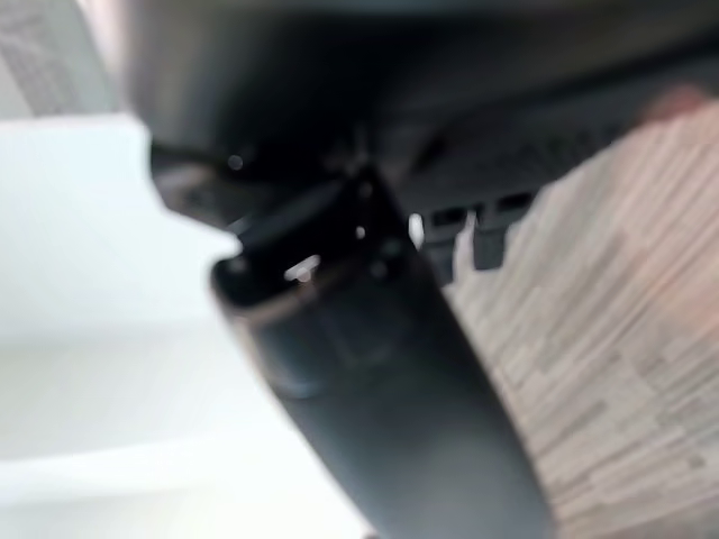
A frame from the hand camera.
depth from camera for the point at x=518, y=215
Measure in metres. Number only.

0.111

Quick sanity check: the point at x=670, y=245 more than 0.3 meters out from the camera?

yes

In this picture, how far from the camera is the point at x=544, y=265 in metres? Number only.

1.141

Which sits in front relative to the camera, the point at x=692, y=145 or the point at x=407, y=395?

point at x=407, y=395

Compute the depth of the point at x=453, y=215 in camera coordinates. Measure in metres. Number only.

0.125

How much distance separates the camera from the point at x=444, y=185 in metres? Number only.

0.075

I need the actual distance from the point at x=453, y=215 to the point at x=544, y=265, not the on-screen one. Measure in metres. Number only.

1.175

